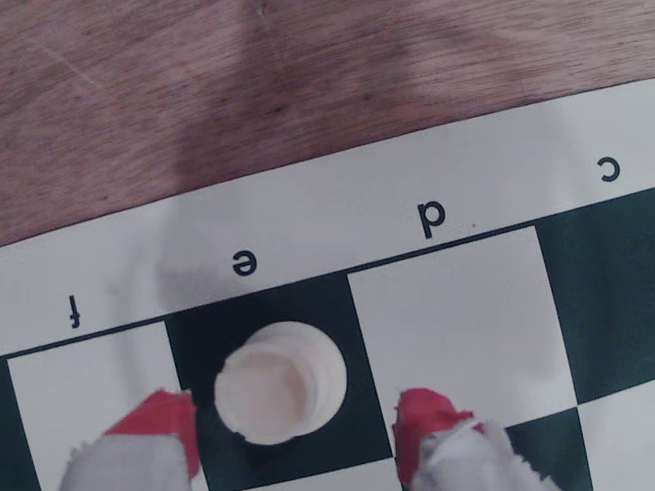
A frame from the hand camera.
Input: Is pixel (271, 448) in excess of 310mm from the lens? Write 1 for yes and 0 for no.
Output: 0
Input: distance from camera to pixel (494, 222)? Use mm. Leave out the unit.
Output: 155
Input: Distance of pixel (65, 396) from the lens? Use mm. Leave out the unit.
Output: 158
